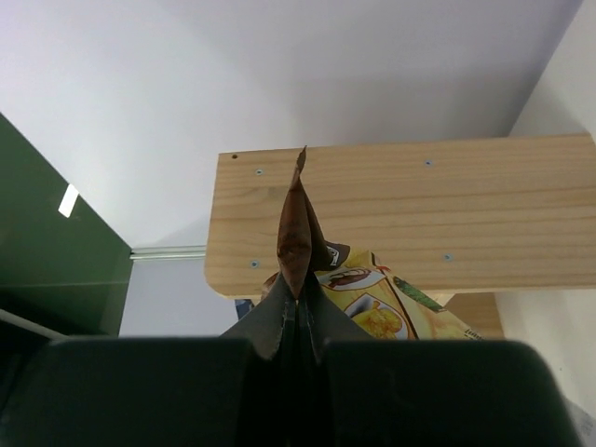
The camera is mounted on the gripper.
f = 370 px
Distance of the spot at column 372, row 19 from the lens?
1) 86.0 cm
2) 49.0 cm
2) 49.0 cm
Which is the far one, the spot at column 365, row 245 or the spot at column 454, row 79?
1) the spot at column 454, row 79
2) the spot at column 365, row 245
1) the spot at column 454, row 79
Which one is less deep in the scene, the spot at column 439, row 268 or the spot at column 375, row 69?
1) the spot at column 439, row 268
2) the spot at column 375, row 69
1) the spot at column 439, row 268
